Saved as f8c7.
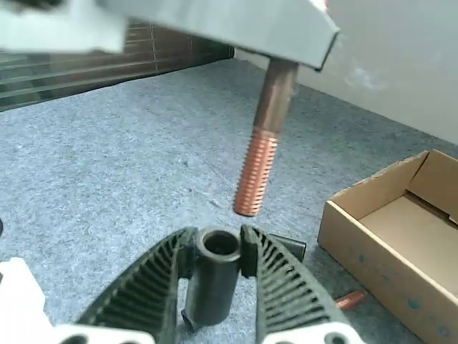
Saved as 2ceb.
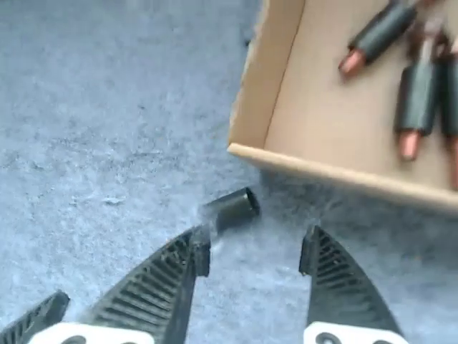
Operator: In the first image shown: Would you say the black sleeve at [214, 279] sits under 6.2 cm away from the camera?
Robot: No
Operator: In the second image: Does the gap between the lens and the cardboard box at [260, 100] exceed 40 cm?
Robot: No
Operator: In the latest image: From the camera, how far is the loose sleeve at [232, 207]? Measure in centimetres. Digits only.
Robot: 19.1
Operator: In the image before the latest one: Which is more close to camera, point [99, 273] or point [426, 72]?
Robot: point [99, 273]
